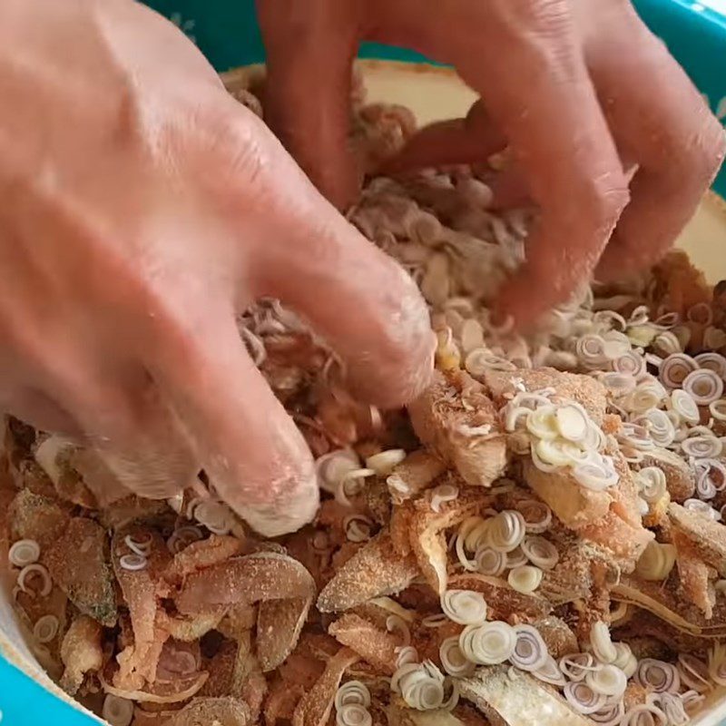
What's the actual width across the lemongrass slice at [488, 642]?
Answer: 0.5 inches
